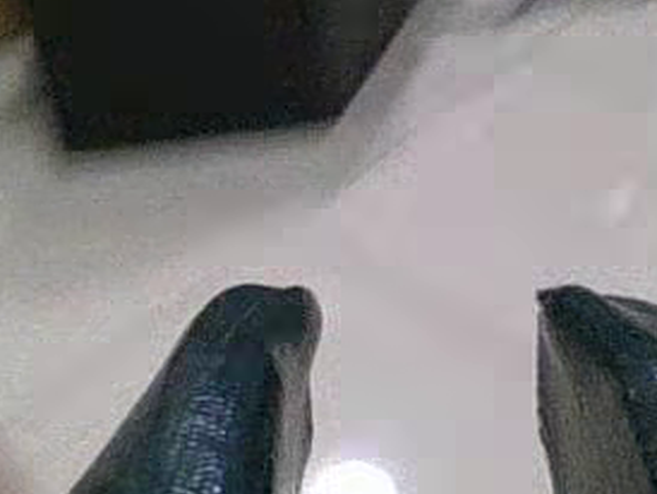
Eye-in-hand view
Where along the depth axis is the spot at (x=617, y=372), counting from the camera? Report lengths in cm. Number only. 7.4
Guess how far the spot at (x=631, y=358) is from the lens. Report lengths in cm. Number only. 7.4
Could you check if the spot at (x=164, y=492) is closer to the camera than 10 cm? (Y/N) Y
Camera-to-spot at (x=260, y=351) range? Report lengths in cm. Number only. 7.6
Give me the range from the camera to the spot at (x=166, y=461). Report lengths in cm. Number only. 6.4
